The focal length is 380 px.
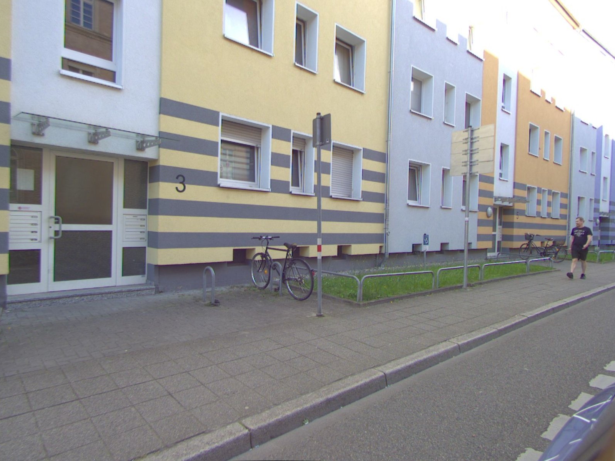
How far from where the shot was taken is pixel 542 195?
19.2 m

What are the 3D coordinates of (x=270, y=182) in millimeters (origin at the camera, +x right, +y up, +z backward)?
(-795, 987, -8087)

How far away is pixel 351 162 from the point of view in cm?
1041

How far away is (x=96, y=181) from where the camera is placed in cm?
759

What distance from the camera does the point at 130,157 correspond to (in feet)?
20.9

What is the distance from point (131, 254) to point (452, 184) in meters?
11.1

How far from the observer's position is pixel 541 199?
19202 millimetres

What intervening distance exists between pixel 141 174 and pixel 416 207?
8.40 metres

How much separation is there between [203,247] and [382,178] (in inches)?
234

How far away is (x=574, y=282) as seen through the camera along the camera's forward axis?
10.6 metres

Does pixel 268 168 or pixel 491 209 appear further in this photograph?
pixel 491 209

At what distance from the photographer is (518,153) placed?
17.2m

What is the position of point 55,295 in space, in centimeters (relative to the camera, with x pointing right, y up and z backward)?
(-369, -92, -533)

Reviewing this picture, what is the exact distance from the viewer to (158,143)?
632 centimetres

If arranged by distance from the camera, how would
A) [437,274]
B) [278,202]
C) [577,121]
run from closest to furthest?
[278,202], [437,274], [577,121]

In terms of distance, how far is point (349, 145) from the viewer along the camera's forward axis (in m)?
10.1

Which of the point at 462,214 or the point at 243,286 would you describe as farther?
the point at 462,214

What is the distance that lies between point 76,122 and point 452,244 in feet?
39.4

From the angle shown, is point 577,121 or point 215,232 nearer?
point 215,232

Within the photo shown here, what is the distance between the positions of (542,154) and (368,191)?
510 inches

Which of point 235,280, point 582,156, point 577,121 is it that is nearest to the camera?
point 235,280

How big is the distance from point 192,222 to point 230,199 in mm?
927

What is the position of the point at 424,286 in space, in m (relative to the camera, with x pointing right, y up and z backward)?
(2.46, -1.14, -8.28)
